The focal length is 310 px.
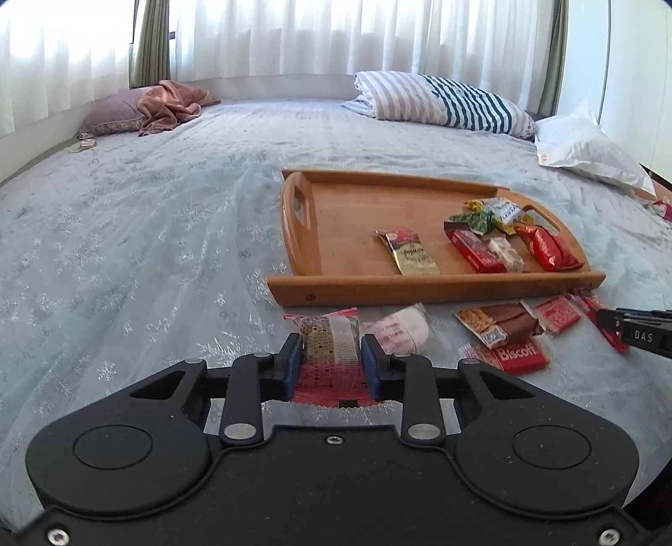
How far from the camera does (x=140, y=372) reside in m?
0.17

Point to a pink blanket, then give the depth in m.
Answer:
(168, 105), 0.872 m

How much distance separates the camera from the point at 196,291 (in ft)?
0.78

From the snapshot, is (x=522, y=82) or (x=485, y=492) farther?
(x=522, y=82)

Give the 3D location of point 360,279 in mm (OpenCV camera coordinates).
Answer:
(19, 10, 233)

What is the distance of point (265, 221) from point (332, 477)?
0.32 meters

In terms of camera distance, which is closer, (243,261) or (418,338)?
(418,338)

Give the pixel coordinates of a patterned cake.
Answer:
[330, 336]

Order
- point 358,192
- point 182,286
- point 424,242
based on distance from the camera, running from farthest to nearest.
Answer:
point 358,192 → point 424,242 → point 182,286

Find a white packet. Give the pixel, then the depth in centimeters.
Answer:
(403,332), 20.2 centimeters

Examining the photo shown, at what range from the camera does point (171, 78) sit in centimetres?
129.5

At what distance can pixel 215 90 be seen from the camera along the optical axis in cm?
141.3

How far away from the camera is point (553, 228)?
0.35 m

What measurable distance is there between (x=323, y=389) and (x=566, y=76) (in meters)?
2.07

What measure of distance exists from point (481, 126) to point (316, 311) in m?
1.33

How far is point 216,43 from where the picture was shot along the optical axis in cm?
125.3

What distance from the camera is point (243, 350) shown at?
19.6 cm

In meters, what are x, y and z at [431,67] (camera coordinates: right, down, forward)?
(0.530, -1.081, 1.412)

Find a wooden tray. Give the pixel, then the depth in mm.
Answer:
(420, 290), 241 mm

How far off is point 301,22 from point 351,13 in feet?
0.85

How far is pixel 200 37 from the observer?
47.56 inches
